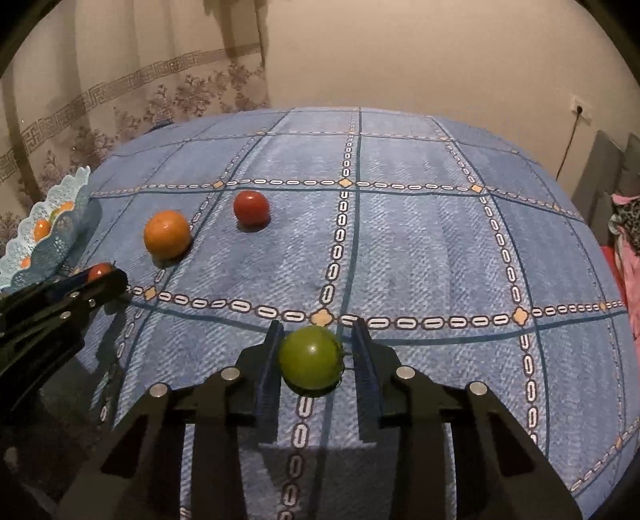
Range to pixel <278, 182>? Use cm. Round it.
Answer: Roughly 22 cm
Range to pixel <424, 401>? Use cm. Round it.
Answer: Roughly 6 cm
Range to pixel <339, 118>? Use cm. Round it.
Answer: Roughly 34 cm
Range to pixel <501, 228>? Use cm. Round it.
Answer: Roughly 16 cm
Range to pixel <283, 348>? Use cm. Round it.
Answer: Roughly 10 cm
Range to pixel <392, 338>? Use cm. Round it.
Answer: Roughly 12 cm
